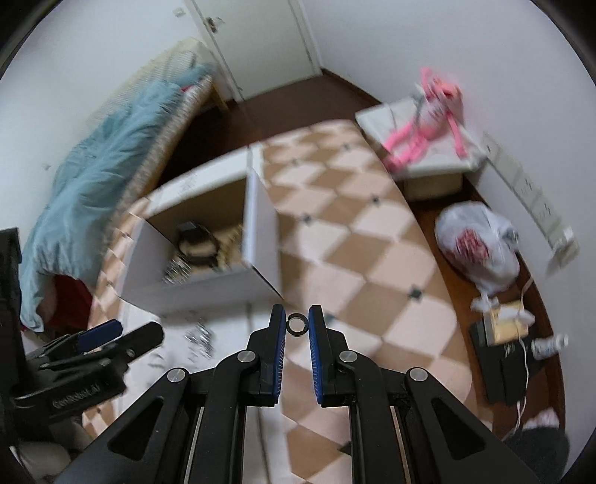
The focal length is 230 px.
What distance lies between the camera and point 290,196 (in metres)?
0.294

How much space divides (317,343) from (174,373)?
0.190 ft

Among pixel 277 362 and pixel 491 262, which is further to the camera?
pixel 491 262

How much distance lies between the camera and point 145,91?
1.116m

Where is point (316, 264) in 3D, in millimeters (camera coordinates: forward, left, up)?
(232, -21, -11)

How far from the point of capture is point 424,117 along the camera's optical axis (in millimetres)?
570

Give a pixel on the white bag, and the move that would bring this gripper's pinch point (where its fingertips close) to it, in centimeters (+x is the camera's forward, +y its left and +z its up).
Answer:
[480,246], offset (29.0, -43.9, 5.3)

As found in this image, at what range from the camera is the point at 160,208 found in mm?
257

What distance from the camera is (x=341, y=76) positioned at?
1.462 meters

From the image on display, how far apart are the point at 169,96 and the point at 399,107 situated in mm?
1141

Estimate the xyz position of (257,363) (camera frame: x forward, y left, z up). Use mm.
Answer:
(77, 14, -40)

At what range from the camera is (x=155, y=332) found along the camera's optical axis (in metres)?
0.139

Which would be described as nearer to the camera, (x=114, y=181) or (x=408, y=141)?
(x=114, y=181)

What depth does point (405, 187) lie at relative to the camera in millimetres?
638

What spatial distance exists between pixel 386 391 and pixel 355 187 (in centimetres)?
24.8

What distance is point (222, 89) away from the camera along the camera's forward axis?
1.787 m

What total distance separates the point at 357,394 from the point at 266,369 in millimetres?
34

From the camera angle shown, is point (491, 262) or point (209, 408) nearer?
point (209, 408)
